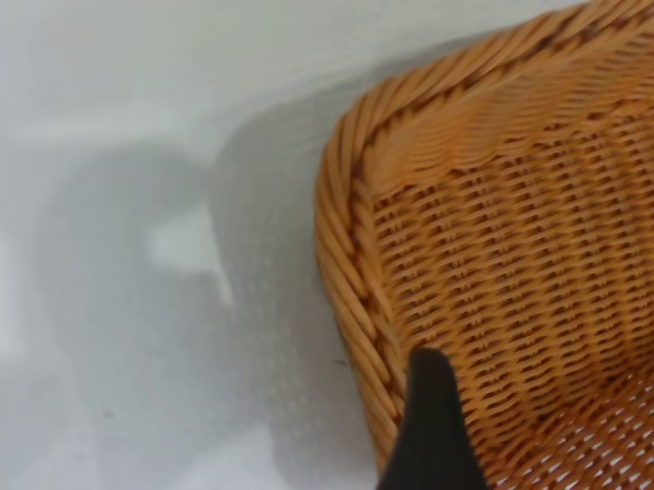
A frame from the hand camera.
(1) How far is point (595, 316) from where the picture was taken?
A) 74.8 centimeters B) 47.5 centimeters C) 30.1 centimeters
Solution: C)
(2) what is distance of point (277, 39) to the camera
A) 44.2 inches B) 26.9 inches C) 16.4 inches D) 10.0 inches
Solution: D)
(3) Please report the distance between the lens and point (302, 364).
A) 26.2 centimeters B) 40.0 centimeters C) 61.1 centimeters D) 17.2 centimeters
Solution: A)
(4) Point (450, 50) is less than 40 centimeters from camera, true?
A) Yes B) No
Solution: A)
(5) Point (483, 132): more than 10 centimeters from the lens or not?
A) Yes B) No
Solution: A)
